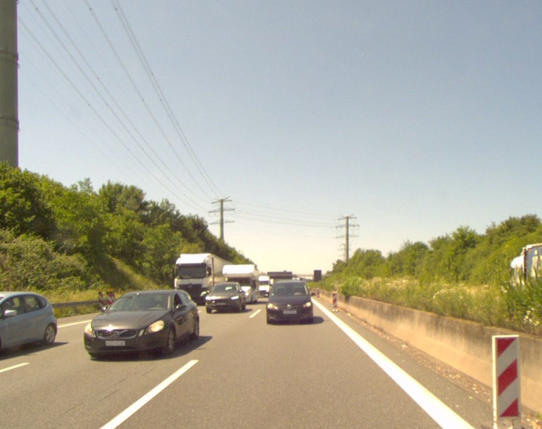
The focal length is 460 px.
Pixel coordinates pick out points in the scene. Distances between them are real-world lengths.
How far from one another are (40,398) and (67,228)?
37227 mm

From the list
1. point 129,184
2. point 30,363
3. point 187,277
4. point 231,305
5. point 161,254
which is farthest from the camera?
point 129,184

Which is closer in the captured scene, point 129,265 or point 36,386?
point 36,386

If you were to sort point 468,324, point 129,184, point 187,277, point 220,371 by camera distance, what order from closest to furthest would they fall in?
point 468,324 → point 220,371 → point 187,277 → point 129,184

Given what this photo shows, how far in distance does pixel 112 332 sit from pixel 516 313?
24.6 feet

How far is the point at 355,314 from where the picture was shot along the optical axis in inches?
760

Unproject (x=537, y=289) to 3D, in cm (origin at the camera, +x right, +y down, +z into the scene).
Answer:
(363, 102, 596)

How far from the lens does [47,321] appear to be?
12.5 meters

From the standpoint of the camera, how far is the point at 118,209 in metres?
56.5

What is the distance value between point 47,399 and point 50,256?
30.3 metres

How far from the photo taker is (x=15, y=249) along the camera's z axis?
101ft

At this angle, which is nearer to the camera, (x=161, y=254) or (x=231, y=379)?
(x=231, y=379)

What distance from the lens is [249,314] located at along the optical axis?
77.5 ft

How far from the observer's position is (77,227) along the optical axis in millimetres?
40537

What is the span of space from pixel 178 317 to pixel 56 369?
2807 millimetres

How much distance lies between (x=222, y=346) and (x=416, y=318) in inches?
201

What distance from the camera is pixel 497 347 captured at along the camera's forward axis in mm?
5783

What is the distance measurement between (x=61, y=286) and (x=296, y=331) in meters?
22.7

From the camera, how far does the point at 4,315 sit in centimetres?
1240

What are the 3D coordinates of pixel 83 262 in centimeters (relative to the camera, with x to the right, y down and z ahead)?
(-1489, 409, 3751)

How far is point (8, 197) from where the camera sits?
36.5 m

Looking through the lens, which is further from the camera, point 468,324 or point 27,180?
point 27,180

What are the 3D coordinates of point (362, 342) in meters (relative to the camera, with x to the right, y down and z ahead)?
(2.42, 3.40, 11.63)
